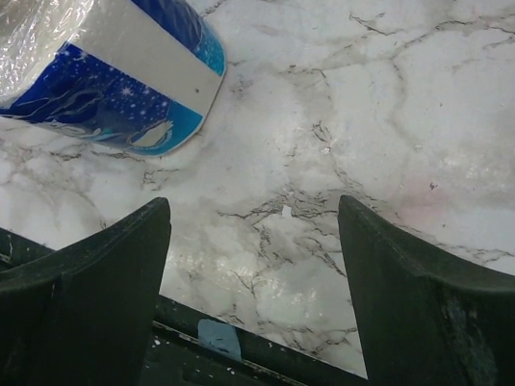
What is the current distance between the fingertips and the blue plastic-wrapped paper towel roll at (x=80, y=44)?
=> 0.094 m in a straight line.
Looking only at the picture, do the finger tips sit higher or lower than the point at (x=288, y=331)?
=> The finger tips are higher in the picture.
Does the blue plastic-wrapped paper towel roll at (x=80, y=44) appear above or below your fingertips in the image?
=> In the image, the blue plastic-wrapped paper towel roll at (x=80, y=44) is above the fingertips.
